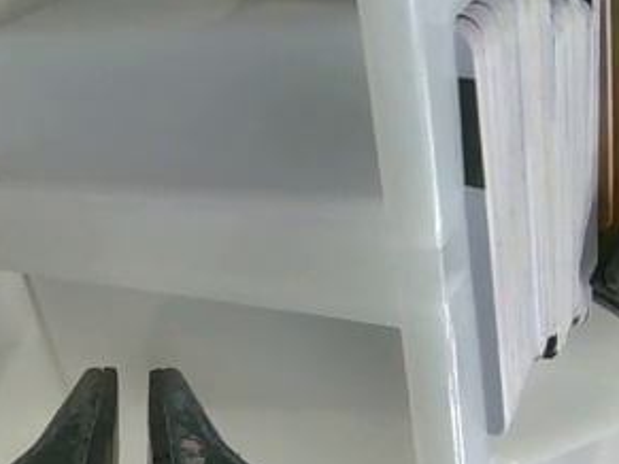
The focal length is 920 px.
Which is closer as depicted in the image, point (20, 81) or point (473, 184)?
point (473, 184)

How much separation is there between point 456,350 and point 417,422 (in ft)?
0.040

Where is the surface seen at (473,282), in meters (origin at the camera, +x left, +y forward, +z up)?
(-0.019, 0.115, -0.006)

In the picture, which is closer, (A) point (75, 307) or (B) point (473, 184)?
(B) point (473, 184)

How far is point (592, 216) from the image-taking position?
0.155 metres

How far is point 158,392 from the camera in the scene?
12.5cm

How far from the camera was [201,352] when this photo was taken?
5.48 inches

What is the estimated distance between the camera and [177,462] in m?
0.098

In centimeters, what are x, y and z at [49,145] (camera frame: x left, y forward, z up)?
(3.9, 13.3, 1.3)

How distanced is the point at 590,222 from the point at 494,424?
0.044 meters

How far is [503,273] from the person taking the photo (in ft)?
0.386

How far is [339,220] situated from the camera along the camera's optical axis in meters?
0.111

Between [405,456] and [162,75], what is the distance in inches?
2.37

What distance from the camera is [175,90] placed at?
0.394ft

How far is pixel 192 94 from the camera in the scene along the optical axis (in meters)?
0.119

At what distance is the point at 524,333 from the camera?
0.128 meters

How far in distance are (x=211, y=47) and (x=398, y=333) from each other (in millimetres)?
42

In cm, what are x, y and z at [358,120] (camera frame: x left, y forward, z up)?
(-0.5, 11.0, 1.3)

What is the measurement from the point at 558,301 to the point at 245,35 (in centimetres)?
6.3

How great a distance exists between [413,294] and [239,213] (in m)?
0.024
